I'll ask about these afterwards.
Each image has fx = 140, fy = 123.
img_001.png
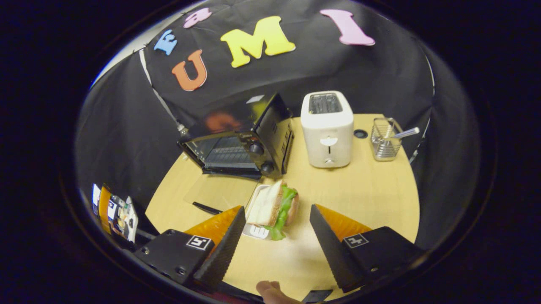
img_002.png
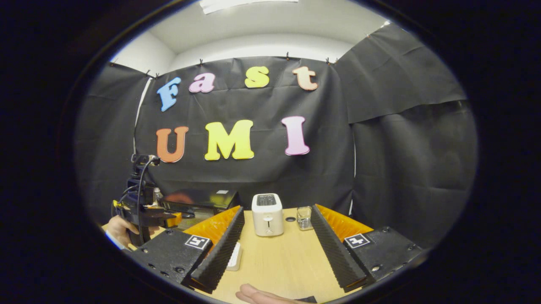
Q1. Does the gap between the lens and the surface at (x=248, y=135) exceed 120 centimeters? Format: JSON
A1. {"result": false}

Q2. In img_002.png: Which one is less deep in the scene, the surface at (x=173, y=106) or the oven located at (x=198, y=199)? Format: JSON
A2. {"result": "oven located at (x=198, y=199)"}

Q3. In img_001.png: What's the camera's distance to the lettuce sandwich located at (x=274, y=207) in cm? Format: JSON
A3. {"result_cm": 21.6}

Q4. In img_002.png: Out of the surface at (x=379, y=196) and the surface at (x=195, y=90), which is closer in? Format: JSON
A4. {"result": "surface at (x=379, y=196)"}

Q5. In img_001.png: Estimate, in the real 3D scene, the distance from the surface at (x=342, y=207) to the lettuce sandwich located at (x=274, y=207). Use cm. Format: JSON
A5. {"result_cm": 18.3}

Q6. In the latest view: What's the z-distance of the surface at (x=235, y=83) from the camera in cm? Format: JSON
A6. {"result_cm": 91.3}

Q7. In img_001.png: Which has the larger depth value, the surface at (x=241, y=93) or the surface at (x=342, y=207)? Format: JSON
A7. {"result": "surface at (x=241, y=93)"}

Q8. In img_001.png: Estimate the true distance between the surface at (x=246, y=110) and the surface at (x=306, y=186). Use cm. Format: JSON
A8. {"result_cm": 29.5}

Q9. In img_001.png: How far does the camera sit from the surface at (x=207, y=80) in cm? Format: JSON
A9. {"result_cm": 64.2}

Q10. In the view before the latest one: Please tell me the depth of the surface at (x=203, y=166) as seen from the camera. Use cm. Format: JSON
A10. {"result_cm": 48.5}

